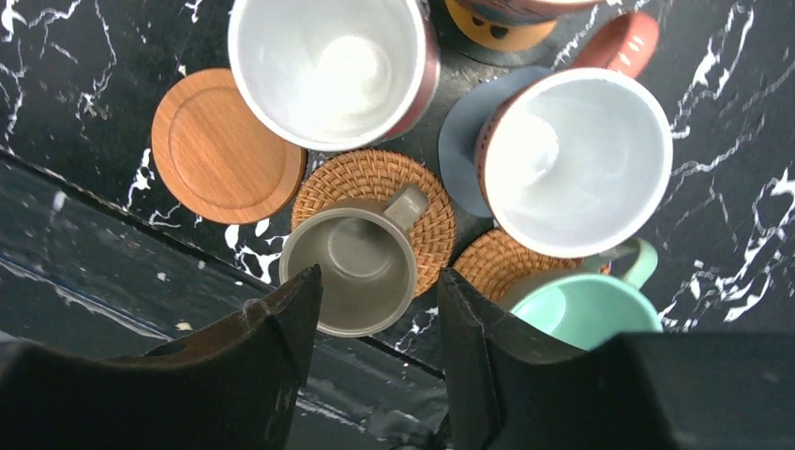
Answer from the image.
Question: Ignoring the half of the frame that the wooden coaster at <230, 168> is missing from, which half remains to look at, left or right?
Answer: left

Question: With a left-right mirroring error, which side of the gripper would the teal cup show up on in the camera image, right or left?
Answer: left

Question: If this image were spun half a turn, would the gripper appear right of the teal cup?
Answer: yes

